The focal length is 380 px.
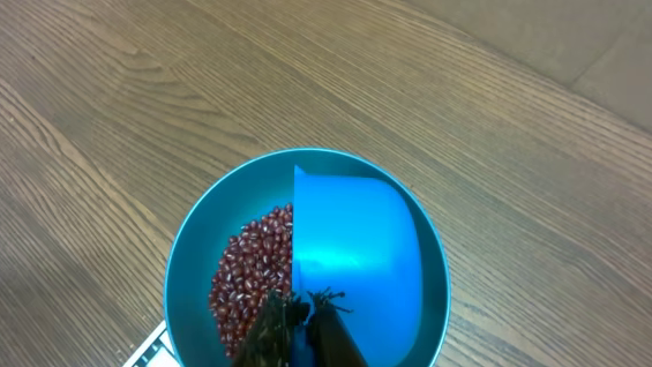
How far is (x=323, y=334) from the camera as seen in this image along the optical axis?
0.236ft

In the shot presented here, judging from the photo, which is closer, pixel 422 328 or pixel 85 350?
pixel 422 328

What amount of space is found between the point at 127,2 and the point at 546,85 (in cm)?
49.1

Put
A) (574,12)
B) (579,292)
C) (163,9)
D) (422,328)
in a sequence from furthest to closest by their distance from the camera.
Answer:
(163,9) → (574,12) → (579,292) → (422,328)

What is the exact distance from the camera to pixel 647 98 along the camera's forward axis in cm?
36.1

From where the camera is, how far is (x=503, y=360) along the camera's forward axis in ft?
0.974

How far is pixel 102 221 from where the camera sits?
0.334m

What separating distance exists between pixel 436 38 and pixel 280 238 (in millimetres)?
298

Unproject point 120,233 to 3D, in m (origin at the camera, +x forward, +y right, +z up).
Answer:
(0.330, -0.186, -0.046)

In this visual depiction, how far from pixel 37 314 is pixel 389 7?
47.1 cm

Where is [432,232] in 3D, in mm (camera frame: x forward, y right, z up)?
(228, 64, -29)

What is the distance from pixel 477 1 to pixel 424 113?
0.437 ft

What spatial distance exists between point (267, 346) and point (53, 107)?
1.424 feet

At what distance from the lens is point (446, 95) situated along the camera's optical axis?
0.394 meters

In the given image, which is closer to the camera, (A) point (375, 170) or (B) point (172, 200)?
(A) point (375, 170)

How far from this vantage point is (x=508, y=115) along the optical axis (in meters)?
0.386

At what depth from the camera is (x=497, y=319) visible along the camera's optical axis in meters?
0.309

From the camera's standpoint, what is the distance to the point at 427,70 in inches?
16.02

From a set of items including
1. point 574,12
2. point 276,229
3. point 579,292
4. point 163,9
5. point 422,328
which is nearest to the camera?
point 422,328

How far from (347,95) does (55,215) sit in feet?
1.002

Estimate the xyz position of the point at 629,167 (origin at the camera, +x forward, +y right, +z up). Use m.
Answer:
(0.365, 0.288, 0.015)

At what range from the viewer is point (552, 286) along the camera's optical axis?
32.0 centimetres
